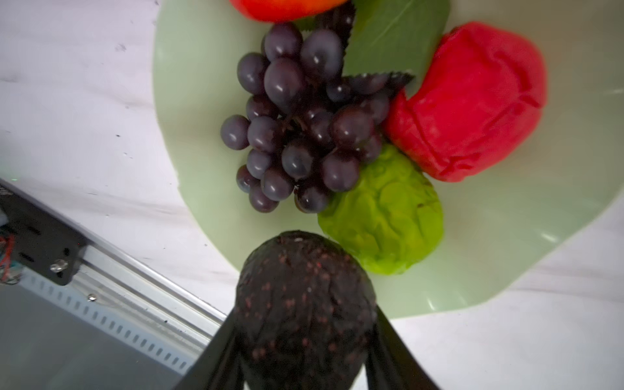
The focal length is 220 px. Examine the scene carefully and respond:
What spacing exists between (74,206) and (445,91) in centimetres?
31.3

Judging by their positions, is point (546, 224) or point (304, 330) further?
point (546, 224)

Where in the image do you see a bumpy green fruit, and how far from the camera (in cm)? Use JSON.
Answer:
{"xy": [388, 216], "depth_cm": 10.4}

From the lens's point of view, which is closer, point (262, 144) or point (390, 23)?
point (390, 23)

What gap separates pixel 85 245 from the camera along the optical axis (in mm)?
226

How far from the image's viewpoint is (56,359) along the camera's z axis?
0.299 meters

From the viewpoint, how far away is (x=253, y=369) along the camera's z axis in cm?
6.2

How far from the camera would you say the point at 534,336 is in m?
0.214

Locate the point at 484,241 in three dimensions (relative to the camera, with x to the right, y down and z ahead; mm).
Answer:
(112, 33, 135)

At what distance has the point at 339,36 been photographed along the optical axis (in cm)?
8.8

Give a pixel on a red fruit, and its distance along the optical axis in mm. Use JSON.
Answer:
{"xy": [473, 101], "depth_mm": 92}

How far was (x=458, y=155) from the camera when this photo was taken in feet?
0.327

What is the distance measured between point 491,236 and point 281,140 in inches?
5.44

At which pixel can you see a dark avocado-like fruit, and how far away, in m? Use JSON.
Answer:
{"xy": [304, 287], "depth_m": 0.067}

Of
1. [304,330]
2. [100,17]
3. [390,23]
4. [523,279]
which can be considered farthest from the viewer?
[523,279]

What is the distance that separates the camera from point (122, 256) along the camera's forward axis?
9.00 inches

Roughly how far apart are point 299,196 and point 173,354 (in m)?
0.296

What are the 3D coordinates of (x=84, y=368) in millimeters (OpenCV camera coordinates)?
(-301, 238, 300)

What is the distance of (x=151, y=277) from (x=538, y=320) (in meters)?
0.389

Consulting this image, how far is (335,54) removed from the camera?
87mm

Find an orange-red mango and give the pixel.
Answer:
[280,8]
